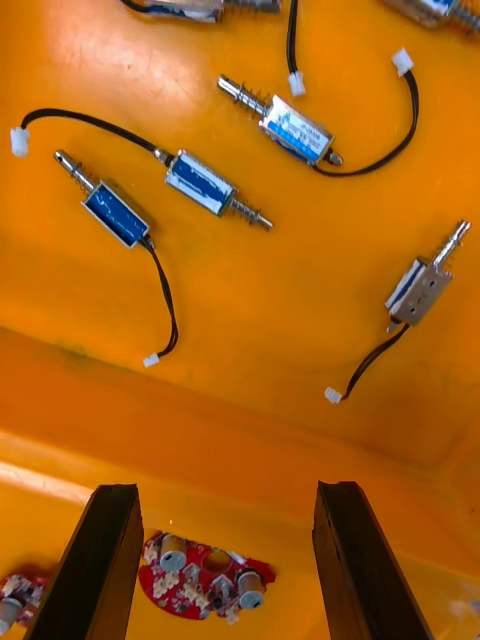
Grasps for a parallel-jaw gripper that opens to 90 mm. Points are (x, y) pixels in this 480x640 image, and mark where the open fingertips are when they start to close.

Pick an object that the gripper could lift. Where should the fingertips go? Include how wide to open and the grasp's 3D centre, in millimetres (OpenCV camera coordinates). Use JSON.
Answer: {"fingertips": [[200, 231], [247, 162]], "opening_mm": 38, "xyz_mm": [-3, -52, 182]}

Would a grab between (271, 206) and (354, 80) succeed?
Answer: Yes

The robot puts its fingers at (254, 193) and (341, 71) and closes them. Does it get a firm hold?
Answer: Yes

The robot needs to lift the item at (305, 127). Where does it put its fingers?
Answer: [[247, 158], [293, 77]]

